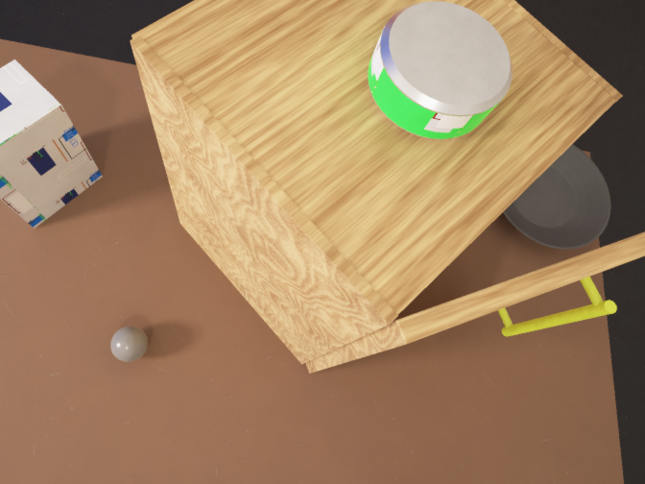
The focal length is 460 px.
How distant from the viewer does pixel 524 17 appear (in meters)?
0.35

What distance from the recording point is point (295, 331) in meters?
0.47

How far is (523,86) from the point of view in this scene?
1.093ft

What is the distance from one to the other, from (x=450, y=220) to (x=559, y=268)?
0.237 ft

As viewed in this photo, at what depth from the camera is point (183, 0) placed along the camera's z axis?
1.78 meters

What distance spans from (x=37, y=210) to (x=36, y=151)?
0.332 feet

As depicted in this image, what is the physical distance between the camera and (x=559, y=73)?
0.34 metres

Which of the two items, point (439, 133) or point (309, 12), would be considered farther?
point (309, 12)

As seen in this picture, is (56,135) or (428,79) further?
(56,135)

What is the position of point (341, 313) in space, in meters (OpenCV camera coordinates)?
(0.012, 0.049, 0.313)

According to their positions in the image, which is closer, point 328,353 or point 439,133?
point 439,133

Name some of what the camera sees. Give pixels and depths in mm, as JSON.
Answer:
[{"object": "ball", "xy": [129, 344], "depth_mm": 493}, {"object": "can", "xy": [439, 69], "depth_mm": 278}, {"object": "plate", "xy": [563, 204], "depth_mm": 706}, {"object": "box", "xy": [15, 142], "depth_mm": 427}]

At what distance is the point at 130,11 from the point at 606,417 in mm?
1916

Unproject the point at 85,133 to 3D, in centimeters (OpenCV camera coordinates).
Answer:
(-31.9, -14.7, 60.2)

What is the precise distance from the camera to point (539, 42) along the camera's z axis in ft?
1.15

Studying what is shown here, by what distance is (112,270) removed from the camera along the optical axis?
0.55 metres

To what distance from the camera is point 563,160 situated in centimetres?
72.2

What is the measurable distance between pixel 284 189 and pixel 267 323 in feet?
1.06
